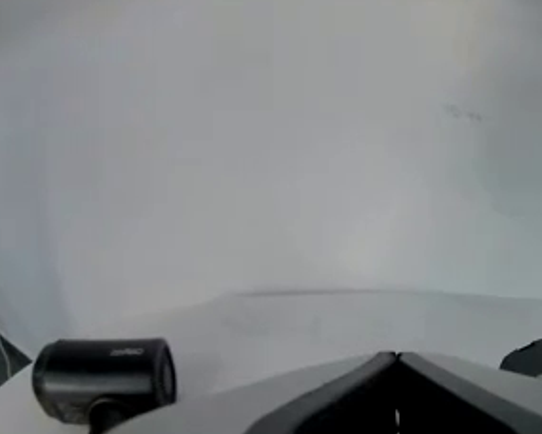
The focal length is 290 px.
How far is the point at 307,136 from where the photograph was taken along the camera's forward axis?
1.555 ft

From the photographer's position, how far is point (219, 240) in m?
0.581

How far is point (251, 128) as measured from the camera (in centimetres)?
51.0

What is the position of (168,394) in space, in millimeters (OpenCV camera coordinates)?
(-100, 151, 246)

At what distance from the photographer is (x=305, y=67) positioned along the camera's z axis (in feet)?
1.487

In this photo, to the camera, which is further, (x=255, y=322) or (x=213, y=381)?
(x=255, y=322)

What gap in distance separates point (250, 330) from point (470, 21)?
572 millimetres

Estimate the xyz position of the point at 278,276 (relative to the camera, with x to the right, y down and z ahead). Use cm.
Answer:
(1.1, 11.1, 54.8)

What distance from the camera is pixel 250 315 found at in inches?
16.26

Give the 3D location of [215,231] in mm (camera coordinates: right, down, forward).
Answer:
(-105, 27, 581)

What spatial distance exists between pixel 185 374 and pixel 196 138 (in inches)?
15.76

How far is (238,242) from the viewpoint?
0.565 metres

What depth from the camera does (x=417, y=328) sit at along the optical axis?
34.5 centimetres

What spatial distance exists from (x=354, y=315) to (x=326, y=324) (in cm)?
4.9

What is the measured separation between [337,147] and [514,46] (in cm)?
34.8

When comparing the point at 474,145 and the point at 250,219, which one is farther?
the point at 250,219

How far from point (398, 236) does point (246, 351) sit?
293 mm

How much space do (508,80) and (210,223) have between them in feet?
1.941

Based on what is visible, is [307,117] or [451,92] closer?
[451,92]

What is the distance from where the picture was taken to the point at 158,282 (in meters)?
0.672

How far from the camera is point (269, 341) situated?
0.351 meters
